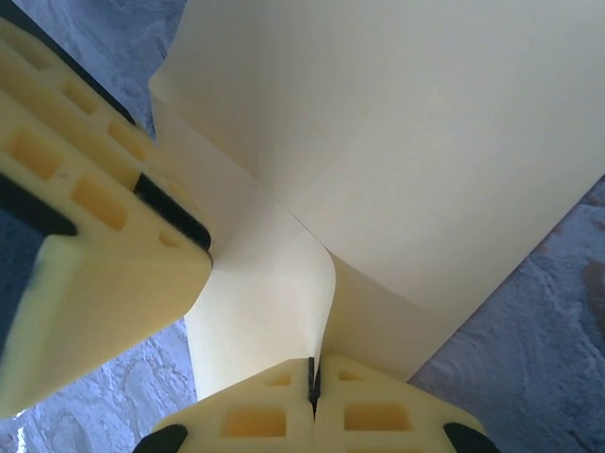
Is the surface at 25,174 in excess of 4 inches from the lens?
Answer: Nope.
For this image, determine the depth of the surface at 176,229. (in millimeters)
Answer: 83 millimeters.
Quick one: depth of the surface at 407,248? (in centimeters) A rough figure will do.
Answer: 8 centimeters.
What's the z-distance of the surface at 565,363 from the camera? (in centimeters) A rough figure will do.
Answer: 7 centimeters.
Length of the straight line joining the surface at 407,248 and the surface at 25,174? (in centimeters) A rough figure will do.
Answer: 6 centimeters.
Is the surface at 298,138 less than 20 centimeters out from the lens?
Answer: Yep.
